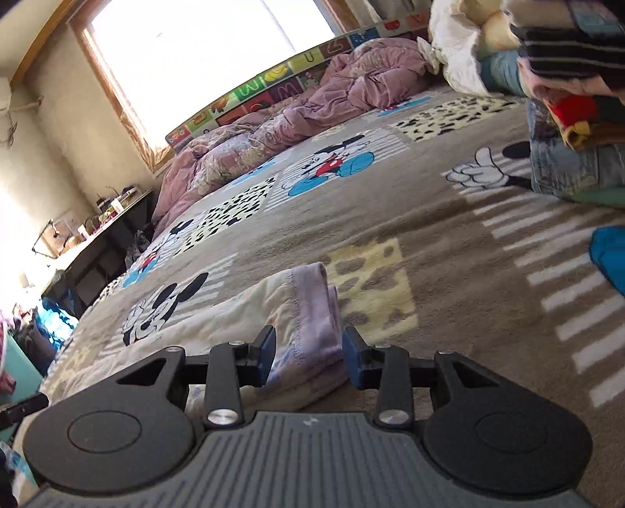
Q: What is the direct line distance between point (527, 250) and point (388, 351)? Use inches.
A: 6.3 inches
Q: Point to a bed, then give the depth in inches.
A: (449, 219), 9.8 inches
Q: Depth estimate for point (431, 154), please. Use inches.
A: 15.5 inches
